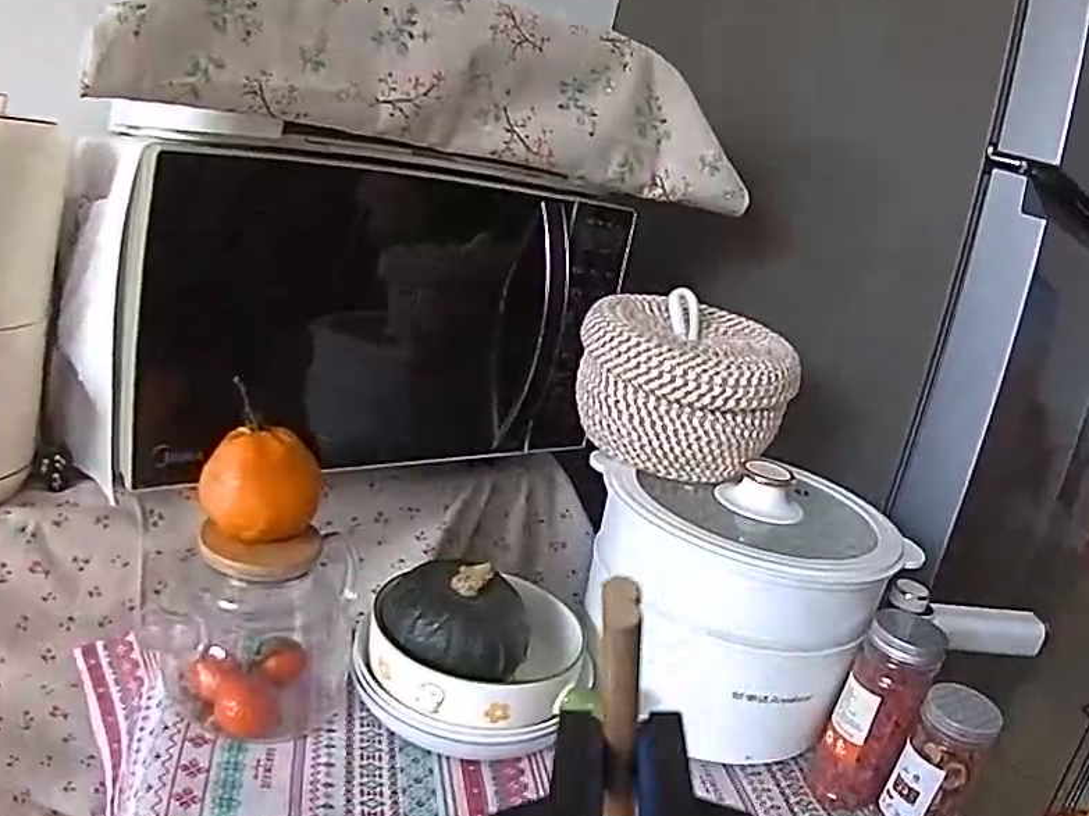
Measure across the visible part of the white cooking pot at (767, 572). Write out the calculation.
Real span ≈ 22.2 cm
Opposite edges: (747, 761), (760, 460)
Span in the image = √((760 − 747)² + (761 − 460)²) = 301 px
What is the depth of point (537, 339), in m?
0.76
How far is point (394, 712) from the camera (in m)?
0.54
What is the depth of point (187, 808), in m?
0.45
